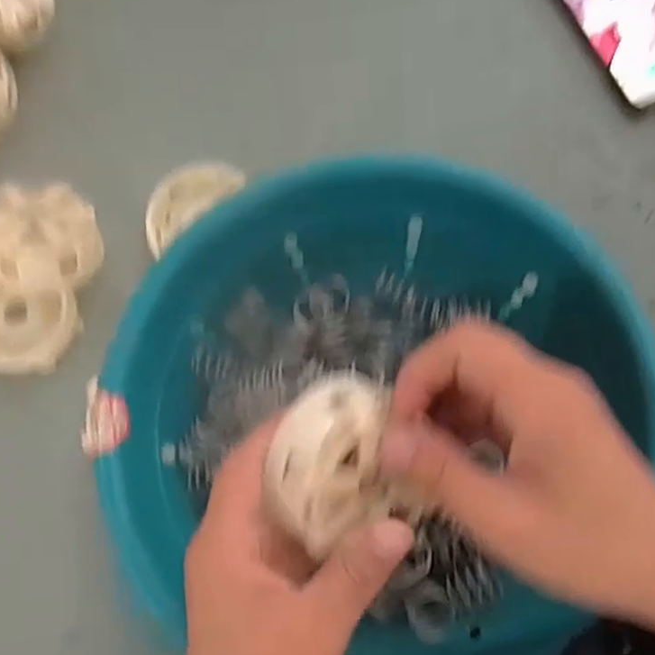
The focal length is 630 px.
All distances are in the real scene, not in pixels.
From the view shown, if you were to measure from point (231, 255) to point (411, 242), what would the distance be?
103mm

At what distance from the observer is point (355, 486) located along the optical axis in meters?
0.230

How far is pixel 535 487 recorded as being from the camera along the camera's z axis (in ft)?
0.668

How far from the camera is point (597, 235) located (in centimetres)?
39.7

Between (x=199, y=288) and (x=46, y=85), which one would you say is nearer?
(x=199, y=288)

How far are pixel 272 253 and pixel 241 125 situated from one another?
207 mm

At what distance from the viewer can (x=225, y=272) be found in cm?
33.8

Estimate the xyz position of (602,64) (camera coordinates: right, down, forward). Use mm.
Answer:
(178, -167, 414)

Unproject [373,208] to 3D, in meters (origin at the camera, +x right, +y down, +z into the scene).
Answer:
(0.026, -0.063, 0.349)

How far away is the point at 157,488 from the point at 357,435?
0.442 feet

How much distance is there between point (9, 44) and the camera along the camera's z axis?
424mm

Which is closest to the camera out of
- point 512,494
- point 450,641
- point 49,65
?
point 512,494

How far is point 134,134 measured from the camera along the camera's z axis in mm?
490

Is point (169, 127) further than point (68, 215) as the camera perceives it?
Yes

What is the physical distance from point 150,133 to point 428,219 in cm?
25.5

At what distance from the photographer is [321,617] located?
215mm

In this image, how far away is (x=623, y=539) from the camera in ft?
0.652

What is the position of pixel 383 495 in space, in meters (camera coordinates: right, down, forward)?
(0.022, 0.067, 0.242)

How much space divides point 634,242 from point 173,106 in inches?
13.64

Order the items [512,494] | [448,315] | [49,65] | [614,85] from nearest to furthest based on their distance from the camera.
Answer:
[512,494] → [448,315] → [614,85] → [49,65]

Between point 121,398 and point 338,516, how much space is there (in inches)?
5.05

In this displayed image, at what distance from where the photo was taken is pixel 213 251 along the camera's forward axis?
0.327 meters

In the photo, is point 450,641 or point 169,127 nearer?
point 450,641
